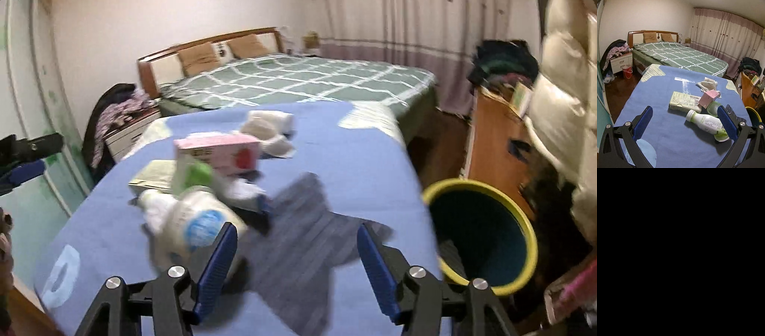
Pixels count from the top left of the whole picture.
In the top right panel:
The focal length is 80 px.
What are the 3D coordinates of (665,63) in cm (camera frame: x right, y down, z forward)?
(-21.6, -28.6, 109.3)

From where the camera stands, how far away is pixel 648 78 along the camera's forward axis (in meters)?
0.42

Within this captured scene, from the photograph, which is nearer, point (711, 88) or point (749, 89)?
point (711, 88)

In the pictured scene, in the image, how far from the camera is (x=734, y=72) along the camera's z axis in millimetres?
2449

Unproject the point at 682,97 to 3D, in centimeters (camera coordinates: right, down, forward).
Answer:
(0.6, 5.1, 30.7)

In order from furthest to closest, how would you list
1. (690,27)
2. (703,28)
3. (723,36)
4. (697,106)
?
(690,27), (703,28), (723,36), (697,106)

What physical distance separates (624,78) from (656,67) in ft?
5.19

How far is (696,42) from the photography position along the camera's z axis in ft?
9.99

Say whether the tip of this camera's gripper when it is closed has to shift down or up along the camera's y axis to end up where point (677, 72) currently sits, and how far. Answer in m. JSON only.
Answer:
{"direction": "up", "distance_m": 0.113}

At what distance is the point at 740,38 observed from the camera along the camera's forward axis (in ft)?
6.11

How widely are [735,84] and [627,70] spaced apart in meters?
2.68

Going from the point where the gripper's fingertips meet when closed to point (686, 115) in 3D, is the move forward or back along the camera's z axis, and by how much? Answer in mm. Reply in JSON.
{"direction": "forward", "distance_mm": 114}

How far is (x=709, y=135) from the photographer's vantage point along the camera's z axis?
216 mm

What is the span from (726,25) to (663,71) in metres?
3.13

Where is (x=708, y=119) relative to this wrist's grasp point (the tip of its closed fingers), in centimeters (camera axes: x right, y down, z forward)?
(7.7, 7.1, 8.5)

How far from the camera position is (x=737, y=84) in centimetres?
152.6

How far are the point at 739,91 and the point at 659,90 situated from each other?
4.147 feet

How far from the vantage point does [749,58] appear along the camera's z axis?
1.93 metres

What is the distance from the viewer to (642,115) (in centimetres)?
8.3

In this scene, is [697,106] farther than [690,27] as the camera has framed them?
No

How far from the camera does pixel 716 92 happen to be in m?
0.32

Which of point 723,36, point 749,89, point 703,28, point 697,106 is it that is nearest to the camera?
point 697,106

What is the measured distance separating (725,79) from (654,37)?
7.387 feet

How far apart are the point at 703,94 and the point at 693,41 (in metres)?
3.44

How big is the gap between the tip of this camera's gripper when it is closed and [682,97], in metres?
0.18

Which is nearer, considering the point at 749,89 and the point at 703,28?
the point at 749,89

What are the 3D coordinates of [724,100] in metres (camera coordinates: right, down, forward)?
(0.230, 0.090, 0.369)
